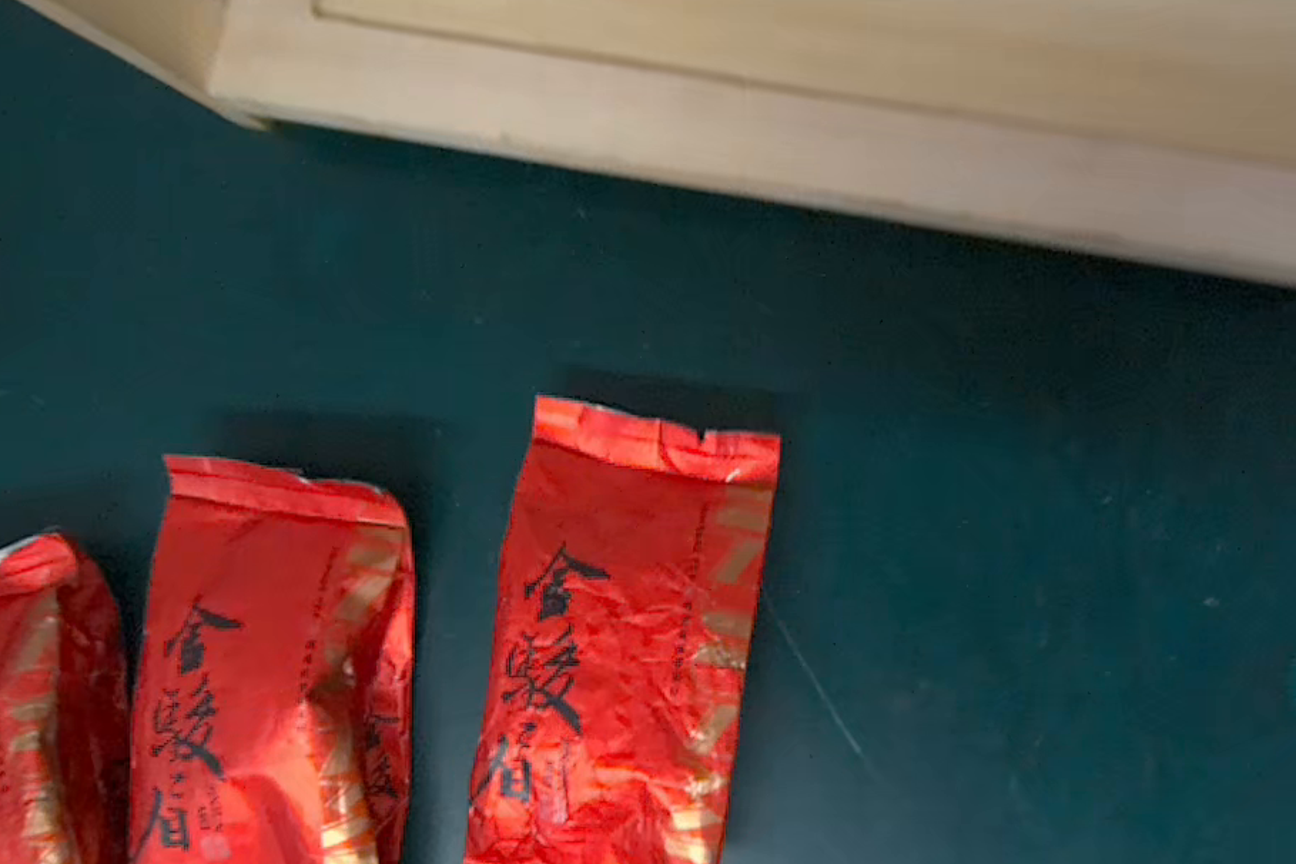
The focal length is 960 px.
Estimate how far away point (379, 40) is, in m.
0.207
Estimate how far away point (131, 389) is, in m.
0.232
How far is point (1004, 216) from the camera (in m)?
0.193
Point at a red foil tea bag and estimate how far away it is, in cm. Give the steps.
Pixel: (278, 636)
Edge pixels: (136, 714), (409, 734)
Apparent size = sqrt((409 - 136)^2 + (734 - 714)^2) = 274 px
Real size: about 5.6 cm
Distance = focal length * real size / apparent size = 960 * 5.6 / 274 = 19.6 cm
